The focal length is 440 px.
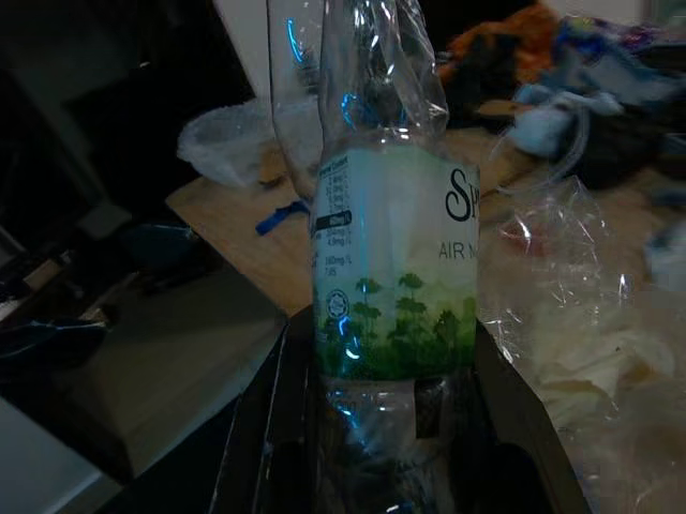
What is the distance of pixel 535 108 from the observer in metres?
0.509

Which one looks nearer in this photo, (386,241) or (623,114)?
(386,241)

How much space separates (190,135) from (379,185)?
729 millimetres

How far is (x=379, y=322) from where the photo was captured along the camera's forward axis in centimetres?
6.7

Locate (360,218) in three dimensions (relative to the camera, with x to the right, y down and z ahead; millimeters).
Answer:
(3, -5, 68)

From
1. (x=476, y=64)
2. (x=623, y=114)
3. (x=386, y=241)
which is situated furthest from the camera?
(x=476, y=64)

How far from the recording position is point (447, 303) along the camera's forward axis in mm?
69

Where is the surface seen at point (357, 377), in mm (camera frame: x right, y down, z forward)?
(2, 20, 69)

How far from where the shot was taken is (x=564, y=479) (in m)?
0.061

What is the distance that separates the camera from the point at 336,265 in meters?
0.069

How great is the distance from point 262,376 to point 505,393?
0.041 meters

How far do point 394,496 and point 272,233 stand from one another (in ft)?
1.621

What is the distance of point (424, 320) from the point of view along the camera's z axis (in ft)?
0.221

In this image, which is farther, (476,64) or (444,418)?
(476,64)

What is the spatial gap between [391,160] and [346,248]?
0.051ft

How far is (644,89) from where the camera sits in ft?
1.604

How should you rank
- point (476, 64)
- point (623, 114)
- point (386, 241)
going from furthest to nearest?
point (476, 64), point (623, 114), point (386, 241)

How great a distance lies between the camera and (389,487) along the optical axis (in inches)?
2.73

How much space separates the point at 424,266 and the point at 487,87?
62.8cm

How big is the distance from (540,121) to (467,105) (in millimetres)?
153

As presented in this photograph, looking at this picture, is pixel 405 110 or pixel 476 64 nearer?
pixel 405 110

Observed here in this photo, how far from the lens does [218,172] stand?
0.708 metres

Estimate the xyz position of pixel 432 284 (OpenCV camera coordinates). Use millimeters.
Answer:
(14, 5, 68)
